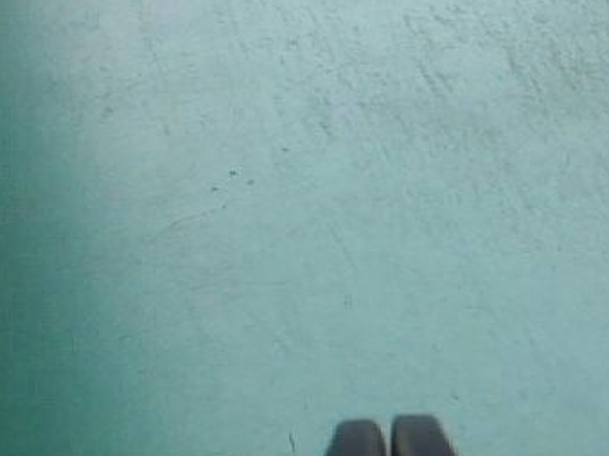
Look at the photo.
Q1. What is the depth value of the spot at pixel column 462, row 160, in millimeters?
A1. 429 millimeters

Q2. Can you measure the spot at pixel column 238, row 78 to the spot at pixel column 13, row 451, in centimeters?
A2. 23.6 centimeters

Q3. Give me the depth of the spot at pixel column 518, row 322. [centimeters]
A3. 35.5 centimeters

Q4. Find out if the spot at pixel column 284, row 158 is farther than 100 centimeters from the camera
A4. no

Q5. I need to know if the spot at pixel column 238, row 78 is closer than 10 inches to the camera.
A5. no

